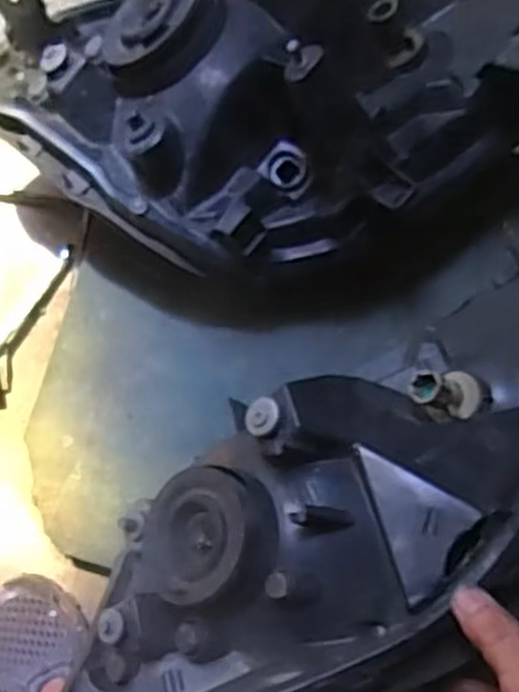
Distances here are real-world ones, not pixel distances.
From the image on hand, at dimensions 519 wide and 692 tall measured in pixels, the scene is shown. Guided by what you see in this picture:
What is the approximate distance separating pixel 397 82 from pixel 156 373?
283 millimetres

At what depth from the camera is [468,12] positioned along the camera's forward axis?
0.702m

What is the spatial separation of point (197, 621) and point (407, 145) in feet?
1.298

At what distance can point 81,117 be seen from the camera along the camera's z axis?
624 mm

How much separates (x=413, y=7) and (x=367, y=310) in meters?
0.236

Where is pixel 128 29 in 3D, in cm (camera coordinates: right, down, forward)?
(-10.0, -22.0, 60.3)

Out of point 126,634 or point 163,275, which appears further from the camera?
point 163,275

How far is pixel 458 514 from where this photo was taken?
1.424ft

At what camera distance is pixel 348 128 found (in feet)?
2.034

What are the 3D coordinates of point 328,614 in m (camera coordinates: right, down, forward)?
(0.040, 0.153, 0.425)

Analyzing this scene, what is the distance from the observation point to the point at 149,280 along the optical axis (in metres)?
0.674

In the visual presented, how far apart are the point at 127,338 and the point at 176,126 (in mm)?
171

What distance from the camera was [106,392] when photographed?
25.57 inches

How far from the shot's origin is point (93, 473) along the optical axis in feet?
2.041

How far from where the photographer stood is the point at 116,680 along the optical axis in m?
0.447

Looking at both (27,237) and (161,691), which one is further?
(27,237)

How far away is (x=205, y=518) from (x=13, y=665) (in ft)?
0.824

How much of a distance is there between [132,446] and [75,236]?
0.216 metres

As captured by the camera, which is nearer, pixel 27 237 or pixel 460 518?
pixel 460 518

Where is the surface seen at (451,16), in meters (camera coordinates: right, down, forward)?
(0.140, -0.245, 0.706)

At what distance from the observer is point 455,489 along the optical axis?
1.458ft
